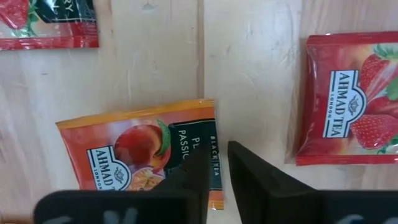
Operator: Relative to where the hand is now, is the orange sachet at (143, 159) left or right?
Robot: Left
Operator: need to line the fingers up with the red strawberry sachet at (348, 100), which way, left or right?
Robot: Right
